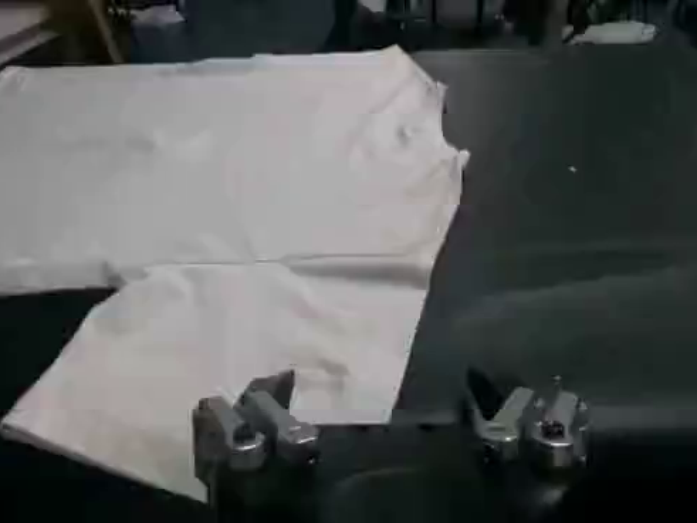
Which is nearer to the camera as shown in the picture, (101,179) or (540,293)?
(540,293)

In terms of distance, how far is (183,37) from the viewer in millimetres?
3850

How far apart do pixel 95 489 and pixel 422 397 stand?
0.524 ft

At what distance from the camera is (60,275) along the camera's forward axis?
0.332 m

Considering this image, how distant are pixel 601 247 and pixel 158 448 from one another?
297mm

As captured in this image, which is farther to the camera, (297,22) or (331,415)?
(297,22)

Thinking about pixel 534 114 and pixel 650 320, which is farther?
pixel 534 114

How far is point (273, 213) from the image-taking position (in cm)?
36.8

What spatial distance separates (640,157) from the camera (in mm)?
401

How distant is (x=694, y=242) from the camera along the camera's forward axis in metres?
0.309

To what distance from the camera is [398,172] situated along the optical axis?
0.402 metres

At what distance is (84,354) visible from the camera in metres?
0.264

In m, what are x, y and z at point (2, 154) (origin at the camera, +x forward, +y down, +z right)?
(0.489, -0.111, -0.361)

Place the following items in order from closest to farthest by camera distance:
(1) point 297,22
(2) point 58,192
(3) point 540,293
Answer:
1. (3) point 540,293
2. (2) point 58,192
3. (1) point 297,22

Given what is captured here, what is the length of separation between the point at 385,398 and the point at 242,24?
448.0cm

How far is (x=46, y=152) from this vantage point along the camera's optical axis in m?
0.485

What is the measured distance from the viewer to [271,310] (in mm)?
284

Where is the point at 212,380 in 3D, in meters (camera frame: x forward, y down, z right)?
(0.248, 0.063, -0.073)

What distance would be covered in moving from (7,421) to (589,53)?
0.727m

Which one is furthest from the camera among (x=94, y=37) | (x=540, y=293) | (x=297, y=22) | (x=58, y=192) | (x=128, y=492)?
(x=297, y=22)

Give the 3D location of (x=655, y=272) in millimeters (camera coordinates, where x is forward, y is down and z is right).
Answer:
(291, 7, 198)

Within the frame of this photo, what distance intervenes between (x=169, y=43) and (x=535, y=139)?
3.987 meters

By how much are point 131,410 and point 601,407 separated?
0.776 feet
